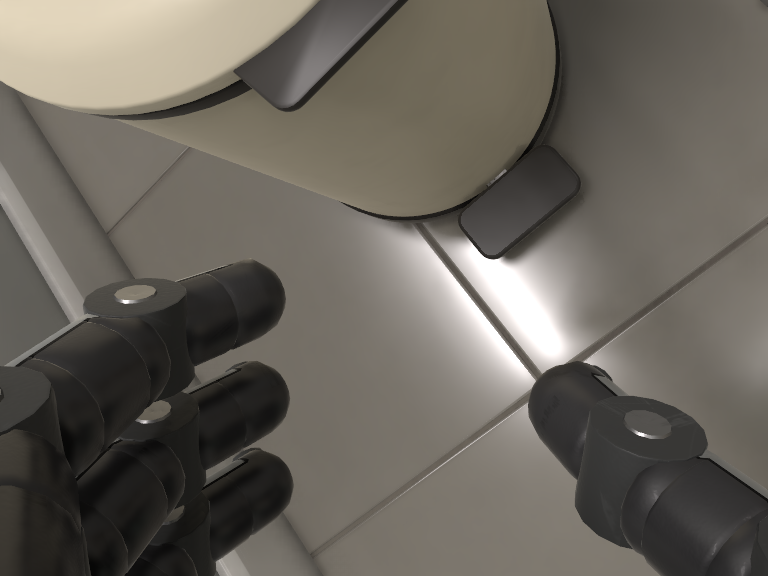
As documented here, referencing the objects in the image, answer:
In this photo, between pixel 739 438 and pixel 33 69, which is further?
pixel 739 438

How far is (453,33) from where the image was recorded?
0.28m

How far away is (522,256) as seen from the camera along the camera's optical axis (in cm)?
52.6

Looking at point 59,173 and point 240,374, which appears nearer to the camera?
point 240,374

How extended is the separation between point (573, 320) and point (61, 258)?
476mm

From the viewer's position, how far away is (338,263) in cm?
58.6

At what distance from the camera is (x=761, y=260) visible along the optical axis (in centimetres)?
46.5

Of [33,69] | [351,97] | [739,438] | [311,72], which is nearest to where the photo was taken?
[311,72]

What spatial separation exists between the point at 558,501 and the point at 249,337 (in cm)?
46.2

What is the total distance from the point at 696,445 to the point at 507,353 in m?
0.43

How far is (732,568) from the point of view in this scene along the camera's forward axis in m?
0.09

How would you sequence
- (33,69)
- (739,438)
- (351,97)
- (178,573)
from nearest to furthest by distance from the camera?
1. (178,573)
2. (33,69)
3. (351,97)
4. (739,438)

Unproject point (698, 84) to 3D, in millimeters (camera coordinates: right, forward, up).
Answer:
(244, 482, 158)

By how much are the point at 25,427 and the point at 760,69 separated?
0.54 m

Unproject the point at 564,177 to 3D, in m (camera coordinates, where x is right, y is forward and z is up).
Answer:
(0.137, 0.473, 0.084)

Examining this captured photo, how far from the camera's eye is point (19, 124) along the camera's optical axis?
694mm

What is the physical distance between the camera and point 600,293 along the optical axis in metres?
0.50

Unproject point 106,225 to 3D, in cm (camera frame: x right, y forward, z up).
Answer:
(-30.6, 68.4, 6.9)

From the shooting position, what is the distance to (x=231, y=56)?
20.6 centimetres

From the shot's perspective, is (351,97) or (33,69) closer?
(33,69)

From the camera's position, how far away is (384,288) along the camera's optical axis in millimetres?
569

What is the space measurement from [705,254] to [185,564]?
0.47 m

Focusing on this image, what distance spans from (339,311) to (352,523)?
19.7 centimetres
